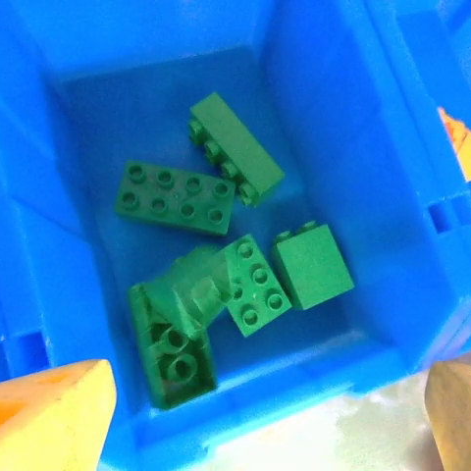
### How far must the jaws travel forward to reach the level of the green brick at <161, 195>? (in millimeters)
128 mm

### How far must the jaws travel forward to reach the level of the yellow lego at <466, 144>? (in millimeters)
170 mm

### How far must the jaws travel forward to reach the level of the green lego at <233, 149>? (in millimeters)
143 mm

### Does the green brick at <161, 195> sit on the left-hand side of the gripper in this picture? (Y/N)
Y

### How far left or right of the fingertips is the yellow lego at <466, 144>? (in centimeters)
right 12.2 cm

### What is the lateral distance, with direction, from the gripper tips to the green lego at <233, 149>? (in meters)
left 0.022 m

